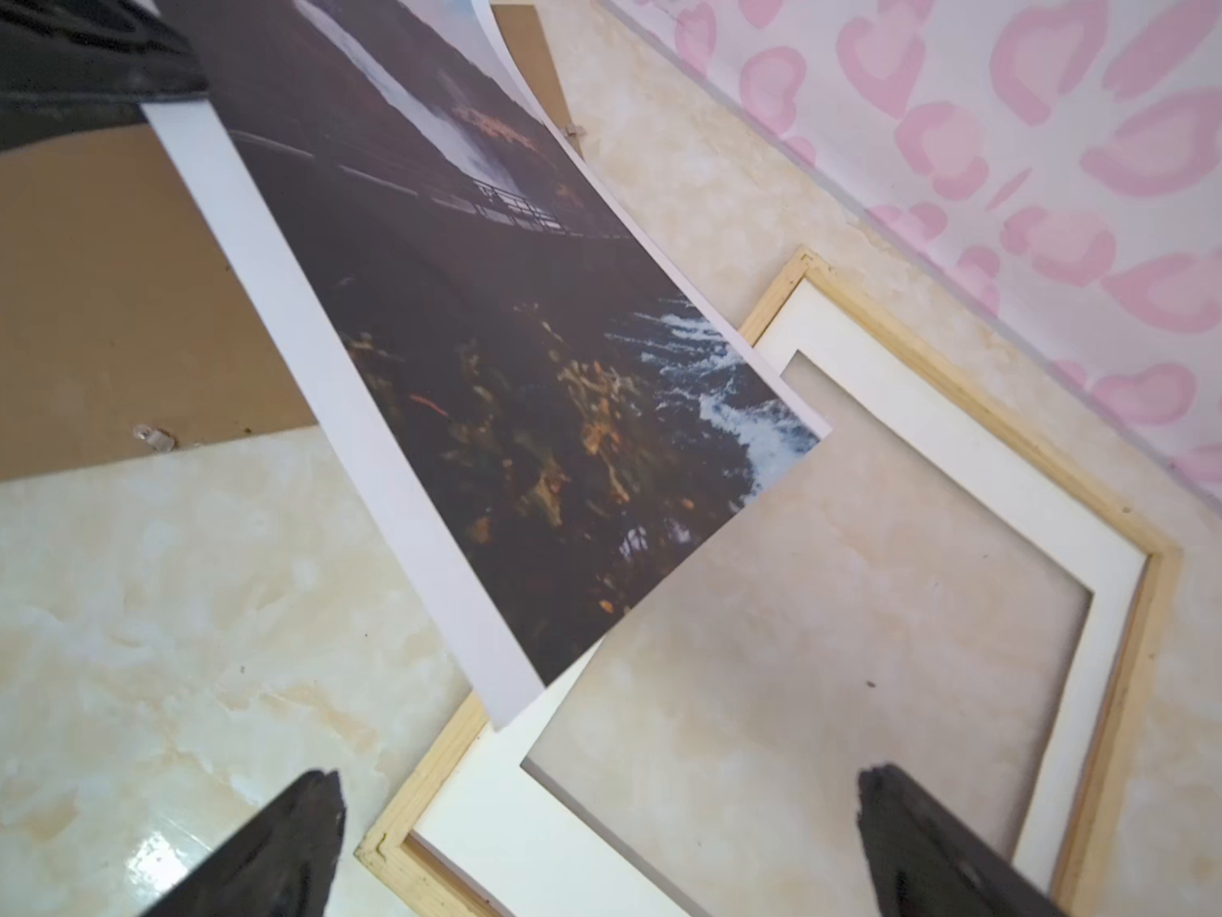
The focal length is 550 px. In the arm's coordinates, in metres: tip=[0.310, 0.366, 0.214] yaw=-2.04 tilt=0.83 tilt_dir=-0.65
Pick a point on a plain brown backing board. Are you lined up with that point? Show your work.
Plain brown backing board: pixel (64, 319)
Where the gripper would land if lowered straight down: (517, 732)
Offset right in the picture: about -0.249 m
Offset up in the picture: about 0.197 m
Picture right, in the arm's axes = (cos(yaw), sin(yaw)) = (cos(-2.04), sin(-2.04)) = (-0.452, -0.892)
Picture up, in the arm's axes = (-sin(yaw), cos(yaw)) = (0.892, -0.452)
Move = offset right * picture right + offset up * picture up = -0.249 * (-0.452, -0.892) + 0.197 * (0.892, -0.452) = (0.288, 0.133) m
Goal = tip + move = (0.310, 0.366) + (0.288, 0.133) = (0.598, 0.499) m
Distance to move = sqrt(0.288^2 + 0.133^2) = 0.317 m
Lined up (within 0.02 m)? 0.317 >= 0.02, so no
